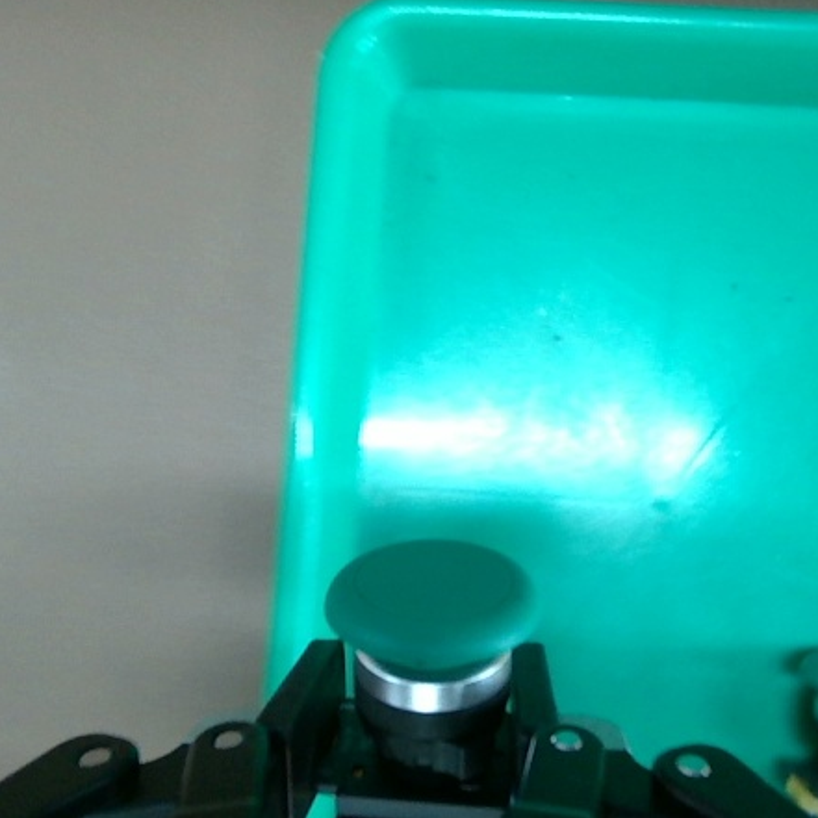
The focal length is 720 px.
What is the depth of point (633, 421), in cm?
25.1
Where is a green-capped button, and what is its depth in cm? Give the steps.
Position in the image: (436, 605)
Edges: (325, 606), (535, 606)
Apparent size = 535 - 325 = 210 px
Actual size ≈ 3.8 cm
Depth = focal length × actual size / apparent size = 720 × 3.8 / 210 = 13.0 cm
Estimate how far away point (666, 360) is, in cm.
25.3
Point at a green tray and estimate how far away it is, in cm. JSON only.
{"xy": [683, 292], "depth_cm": 25.4}
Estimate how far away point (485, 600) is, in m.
0.131
